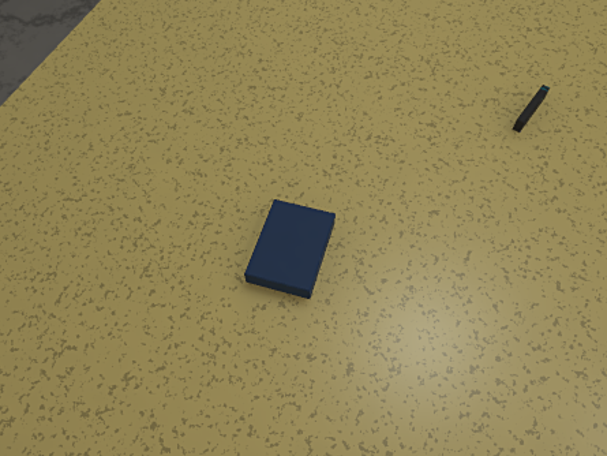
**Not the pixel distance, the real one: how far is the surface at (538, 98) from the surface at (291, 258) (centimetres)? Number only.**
26.3

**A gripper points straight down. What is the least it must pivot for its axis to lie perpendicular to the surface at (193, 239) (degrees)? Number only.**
0

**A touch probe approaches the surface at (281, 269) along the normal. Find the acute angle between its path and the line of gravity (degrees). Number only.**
0

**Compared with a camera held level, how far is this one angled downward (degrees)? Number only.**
58

